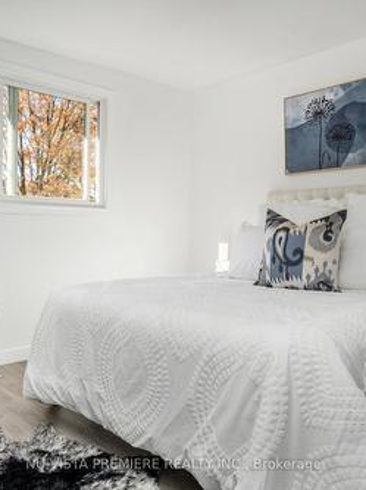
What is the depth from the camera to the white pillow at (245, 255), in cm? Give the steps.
Edge pixels: (249, 222), (242, 279)
Physical size parallel to the image plane ≈ 37.8 cm
Apparent size = sqrt((249 - 242)^2 + (279 - 222)^2) = 57 px
Focal length ≈ 450 px
Distance from the camera = focal length * physical size / apparent size = 450 * 37.8 / 57 = 298.4 cm
